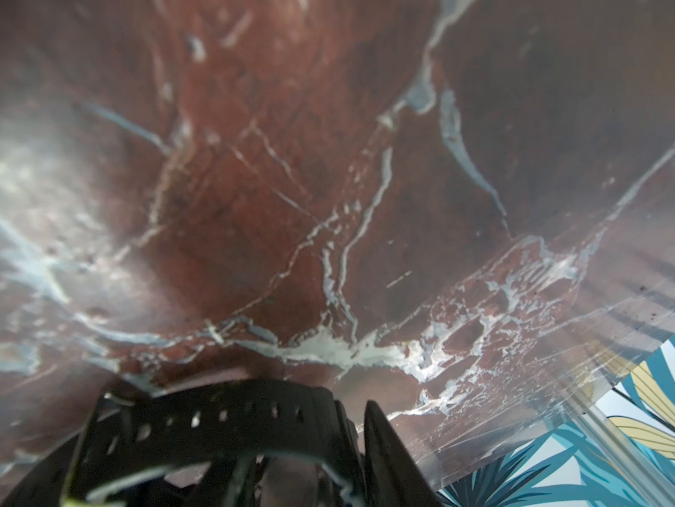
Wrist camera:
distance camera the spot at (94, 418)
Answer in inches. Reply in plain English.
2.5 inches from the camera.

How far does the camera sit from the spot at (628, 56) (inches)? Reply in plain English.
It's about 2.7 inches away.

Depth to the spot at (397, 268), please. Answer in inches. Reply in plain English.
Approximately 3.3 inches.

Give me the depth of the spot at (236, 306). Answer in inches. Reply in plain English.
2.7 inches from the camera.

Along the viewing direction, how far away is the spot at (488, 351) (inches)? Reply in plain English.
That's 6.1 inches.

